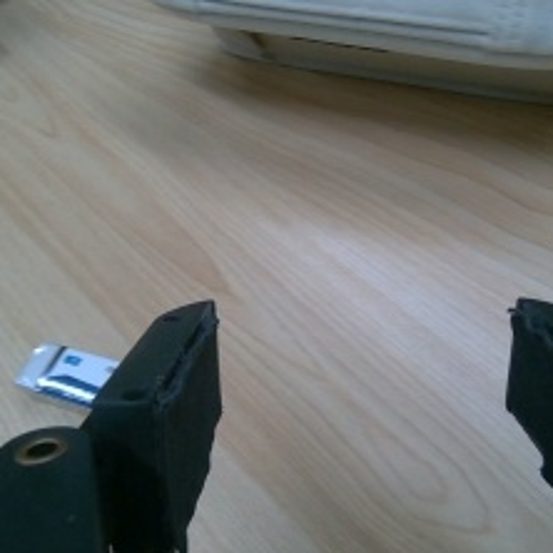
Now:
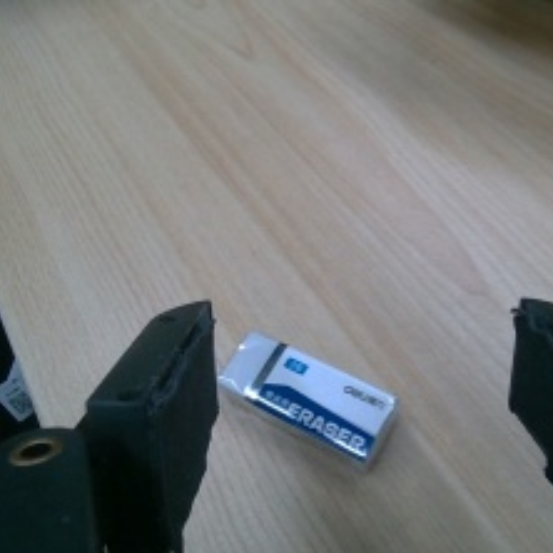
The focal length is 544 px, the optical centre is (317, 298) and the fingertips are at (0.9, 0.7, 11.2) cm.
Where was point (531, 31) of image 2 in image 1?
[272, 91]
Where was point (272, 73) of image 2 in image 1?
[72, 147]
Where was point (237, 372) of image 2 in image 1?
[30, 371]
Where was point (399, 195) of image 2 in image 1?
[165, 226]
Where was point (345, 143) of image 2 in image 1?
[126, 194]
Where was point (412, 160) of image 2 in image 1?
[177, 200]
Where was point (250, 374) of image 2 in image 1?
[39, 370]
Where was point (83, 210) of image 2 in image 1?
out of view
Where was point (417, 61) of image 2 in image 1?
[185, 124]
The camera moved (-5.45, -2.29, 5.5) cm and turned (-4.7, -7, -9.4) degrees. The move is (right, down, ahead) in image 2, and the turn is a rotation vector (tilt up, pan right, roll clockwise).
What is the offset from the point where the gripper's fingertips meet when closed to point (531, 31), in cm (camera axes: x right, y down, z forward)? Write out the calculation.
In image 1: (272, 91)
Lens distortion: small
Corrected for the turn = (272, 91) rotated by (4.7, 7, 9.4) degrees = (377, 39)
Shift in x = 377 − 531 = -154 px
Pixels from centre = 377 − 317 = 60 px
Depth = (focal length × move right − pixels from centre × move ahead) ÷ shift = (544 × (-5.45) − 60 × 5.5) ÷ (-154) = (-2964.8 − 330) ÷ (-154) = -3294.8 ÷ (-154) = 21.4 cm
Right of the camera = (x − centre x) × depth ÷ focal length = (531 − 317) × 21.4 ÷ 544 = 8.4 cm
Down from the camera = (y − centre y) × depth ÷ focal length = (31 − 298) × 21.4 ÷ 544 = -10.5 cm
Offset = (right, down, depth) − fingertips = (8.4, -10.5, 21.4) − (0.9, 0.7, 11.2) = (7.5, -11.2, 10.2) cm
If I closed now, would that point be between the fingertips? no
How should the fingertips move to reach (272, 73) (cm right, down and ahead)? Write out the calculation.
In image 1: (72, 147)
Lens distortion: small
Corrected for the turn = (72, 147) rotated by (4.7, 7, 9.4) degrees = (173, 73)
Shift in x = 173 − 272 = -99 px
Pixels from centre = 173 − 317 = -144 px
Depth = (focal length × move right − pixels from centre × move ahead) ÷ shift = (544 × (-5.45) − (-144) × 5.5) ÷ (-99) = (-2964.8 − (-792)) ÷ (-99) = -2172.8 ÷ (-99) = 21.9 cm
Right of the camera = (x − centre x) × depth ÷ focal length = (272 − 317) × 21.9 ÷ 544 = -1.8 cm
Down from the camera = (y − centre y) × depth ÷ focal length = (73 − 298) × 21.9 ÷ 544 = -9.1 cm
Offset = (right, down, depth) − fingertips = (-1.8, -9.1, 21.9) − (0.9, 0.7, 11.2) = (-2.7, -9.8, 10.7) cm
If I closed now, would that point be between the fingertips? no
